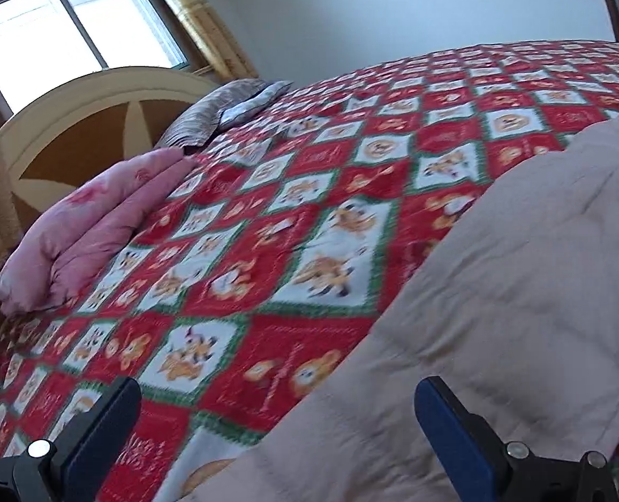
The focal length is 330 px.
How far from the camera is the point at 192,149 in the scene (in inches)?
42.33

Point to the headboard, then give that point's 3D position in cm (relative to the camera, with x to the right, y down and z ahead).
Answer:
(86, 129), at (-83.3, -49.5, 99.3)

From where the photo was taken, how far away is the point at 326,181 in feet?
1.421

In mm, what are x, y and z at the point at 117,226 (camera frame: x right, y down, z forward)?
(-384, -57, 586)

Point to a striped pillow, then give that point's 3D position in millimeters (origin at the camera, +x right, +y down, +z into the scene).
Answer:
(214, 113), at (-355, -546, 1177)

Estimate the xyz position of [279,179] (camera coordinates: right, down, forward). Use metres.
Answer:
(-0.046, -0.113, 0.509)

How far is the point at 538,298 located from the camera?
5.57 inches

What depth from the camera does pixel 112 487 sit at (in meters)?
0.160

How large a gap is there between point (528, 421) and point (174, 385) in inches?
9.55

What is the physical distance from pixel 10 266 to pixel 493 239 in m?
0.770

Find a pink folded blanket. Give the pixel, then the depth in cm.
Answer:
(86, 236), 54.7 cm

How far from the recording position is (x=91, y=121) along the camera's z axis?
3.312ft

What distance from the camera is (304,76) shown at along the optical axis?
2155 mm

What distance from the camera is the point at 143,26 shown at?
1.399m

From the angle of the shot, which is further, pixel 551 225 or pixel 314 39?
pixel 314 39

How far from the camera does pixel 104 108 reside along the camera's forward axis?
1056 millimetres

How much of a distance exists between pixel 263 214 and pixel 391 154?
0.192 metres

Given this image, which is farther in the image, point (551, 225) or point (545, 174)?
point (545, 174)

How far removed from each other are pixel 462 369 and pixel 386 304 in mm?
86

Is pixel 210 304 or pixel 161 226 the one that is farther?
pixel 161 226
